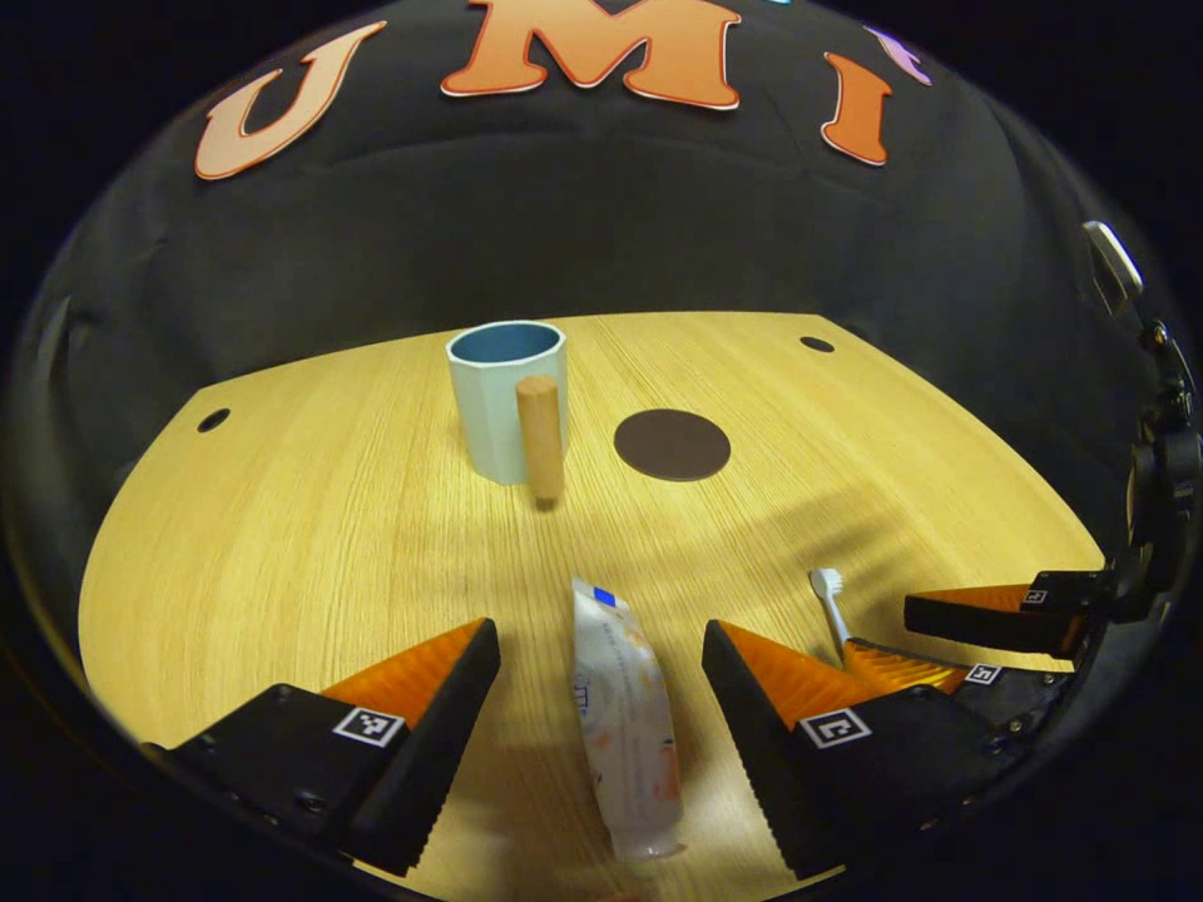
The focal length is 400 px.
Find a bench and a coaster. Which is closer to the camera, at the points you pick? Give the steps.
Bench: at (292, 526), depth ~ 24.1 cm
Coaster: at (672, 444), depth ~ 31.3 cm
Comparison: 24.1 < 31.3
Closer to the camera: bench
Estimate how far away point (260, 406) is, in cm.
39.0
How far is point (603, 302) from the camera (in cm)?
53.7
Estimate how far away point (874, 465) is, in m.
0.293
